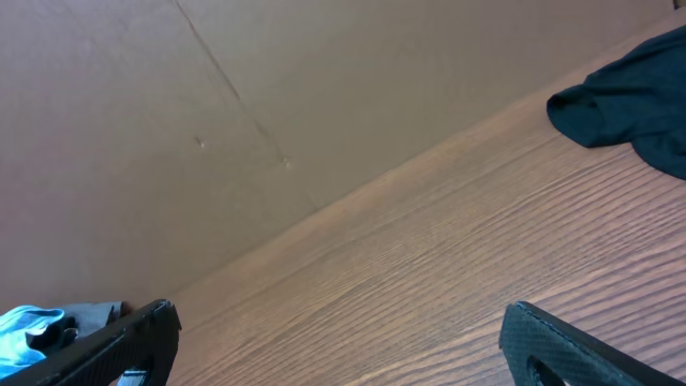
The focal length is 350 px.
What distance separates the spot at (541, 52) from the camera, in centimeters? 57 centimeters
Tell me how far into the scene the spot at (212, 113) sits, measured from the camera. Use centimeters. 57 centimeters
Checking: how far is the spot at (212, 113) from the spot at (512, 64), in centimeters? 50 centimeters
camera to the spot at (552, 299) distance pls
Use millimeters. 269 millimeters
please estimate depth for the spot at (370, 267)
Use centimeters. 43 centimeters
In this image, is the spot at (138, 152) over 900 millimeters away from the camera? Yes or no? no
